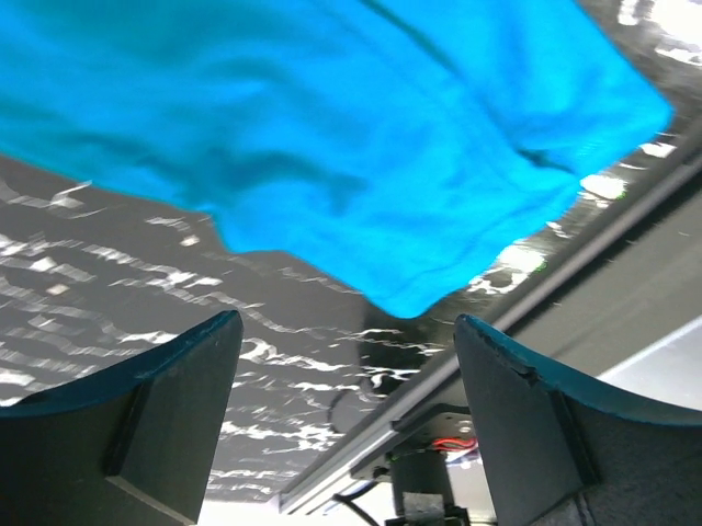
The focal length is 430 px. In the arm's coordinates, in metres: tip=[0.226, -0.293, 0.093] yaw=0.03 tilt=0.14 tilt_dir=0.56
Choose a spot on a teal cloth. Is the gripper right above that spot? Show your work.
Teal cloth: pixel (384, 141)
Going straight down, the gripper lands at: (330, 195)
Offset right in the image ≈ 0.023 m
Offset up in the image ≈ 0.031 m
Image right, in the arm's axes = (cos(yaw), sin(yaw)) = (cos(0.03), sin(0.03)) = (1.000, 0.030)
Image up, in the arm's axes = (-sin(yaw), cos(yaw)) = (-0.030, 1.000)
Move = offset right × image right + offset up × image up = 0.023 × (1.000, 0.030) + 0.031 × (-0.030, 1.000) = (0.022, 0.032) m
Target = tip + move = (0.226, -0.293) + (0.022, 0.032) = (0.248, -0.261) m
Distance to move = √(0.022² + 0.032²) = 0.039 m
Lined up (within 0.02 m)? 0.039 ≥ 0.02, so no
